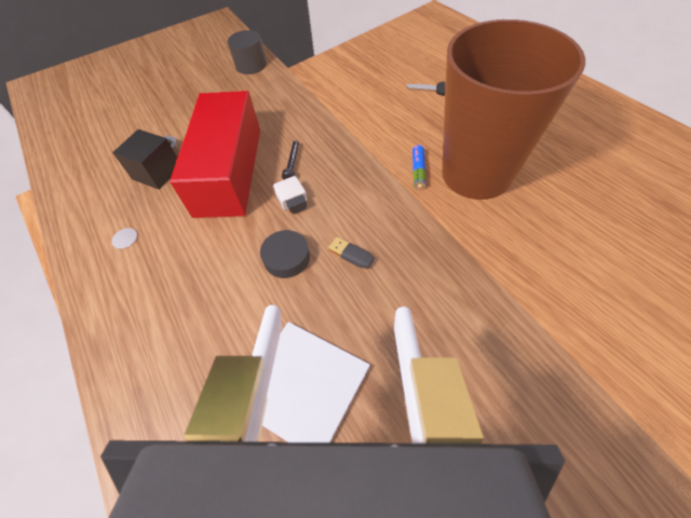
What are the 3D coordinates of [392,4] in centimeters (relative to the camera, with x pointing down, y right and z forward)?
(-129.6, 23.9, 199.1)

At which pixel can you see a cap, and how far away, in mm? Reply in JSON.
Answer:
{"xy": [285, 254], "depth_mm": 290}

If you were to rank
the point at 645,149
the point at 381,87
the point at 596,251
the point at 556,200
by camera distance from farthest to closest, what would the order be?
the point at 381,87
the point at 645,149
the point at 556,200
the point at 596,251

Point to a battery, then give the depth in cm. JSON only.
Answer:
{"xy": [419, 167], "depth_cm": 33.3}

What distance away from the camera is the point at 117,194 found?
0.350m

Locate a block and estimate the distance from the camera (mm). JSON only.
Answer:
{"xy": [217, 155], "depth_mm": 303}

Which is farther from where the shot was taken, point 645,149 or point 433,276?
point 645,149

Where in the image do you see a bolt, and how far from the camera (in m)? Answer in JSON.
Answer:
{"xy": [290, 162], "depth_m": 0.348}

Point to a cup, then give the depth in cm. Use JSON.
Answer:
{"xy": [500, 117], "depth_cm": 24.5}

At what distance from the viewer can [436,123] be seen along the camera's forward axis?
0.378m

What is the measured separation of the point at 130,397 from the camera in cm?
25.2

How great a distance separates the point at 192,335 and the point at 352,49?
0.368 meters

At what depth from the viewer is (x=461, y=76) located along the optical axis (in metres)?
0.240

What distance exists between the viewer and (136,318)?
0.282 meters

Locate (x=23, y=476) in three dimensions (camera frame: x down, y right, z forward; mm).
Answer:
(507, -751, 910)

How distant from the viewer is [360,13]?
1963mm

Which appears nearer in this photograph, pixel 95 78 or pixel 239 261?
pixel 239 261

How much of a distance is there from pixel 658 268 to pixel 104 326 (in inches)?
15.77

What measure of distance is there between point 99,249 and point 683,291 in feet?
1.436

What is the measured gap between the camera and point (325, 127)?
0.383 metres

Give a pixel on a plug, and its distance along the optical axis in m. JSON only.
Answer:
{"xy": [351, 253], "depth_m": 0.292}

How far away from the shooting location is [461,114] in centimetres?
26.2

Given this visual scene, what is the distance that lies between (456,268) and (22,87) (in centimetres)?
52.3
